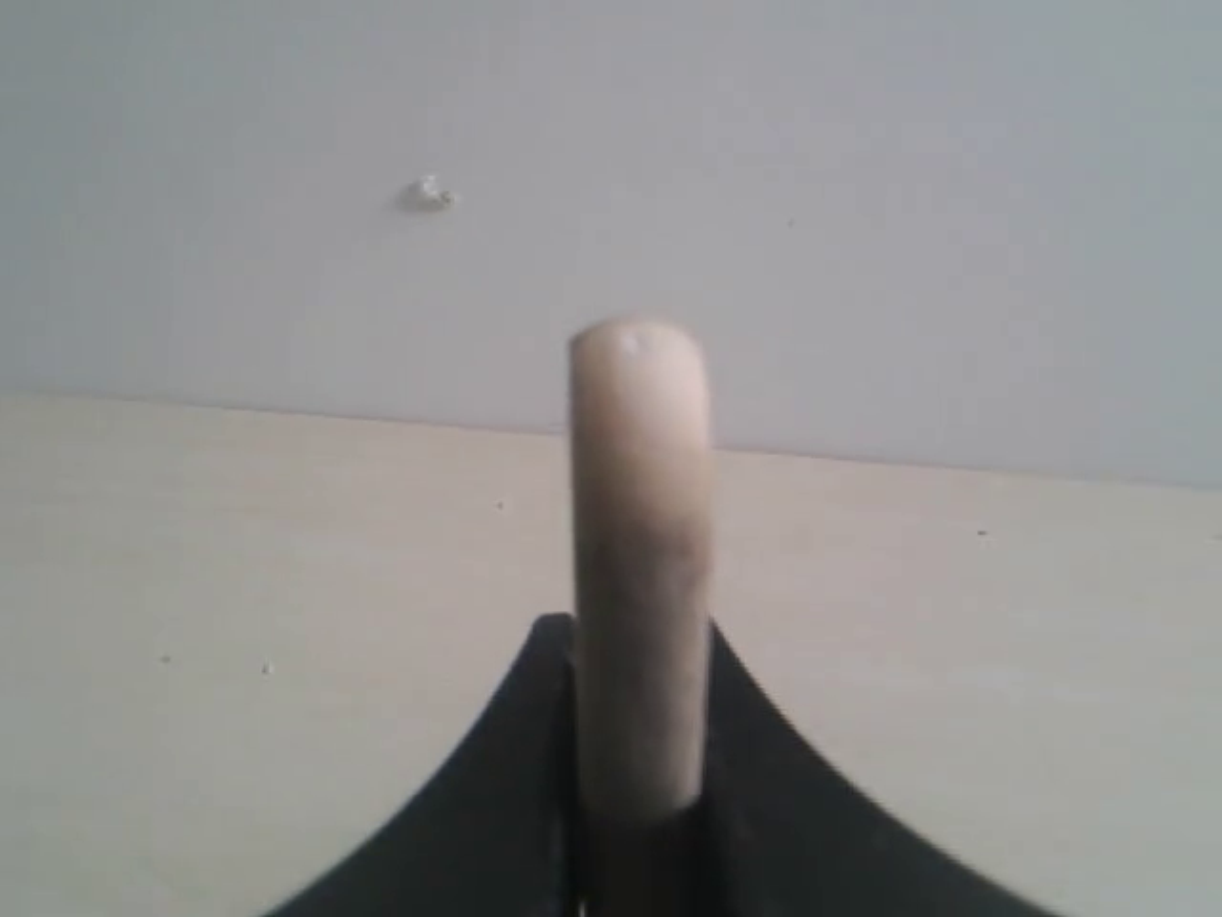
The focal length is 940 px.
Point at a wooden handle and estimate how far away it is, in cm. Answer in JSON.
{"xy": [638, 392], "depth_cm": 7.1}
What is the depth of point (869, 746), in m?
0.328
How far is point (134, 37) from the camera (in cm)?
43.3
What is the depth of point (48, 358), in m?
0.519
